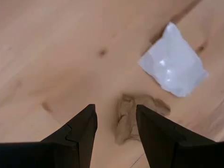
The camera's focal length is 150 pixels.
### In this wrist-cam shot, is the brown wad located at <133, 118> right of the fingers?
Yes

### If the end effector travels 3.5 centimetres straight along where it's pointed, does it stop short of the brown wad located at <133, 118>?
Yes

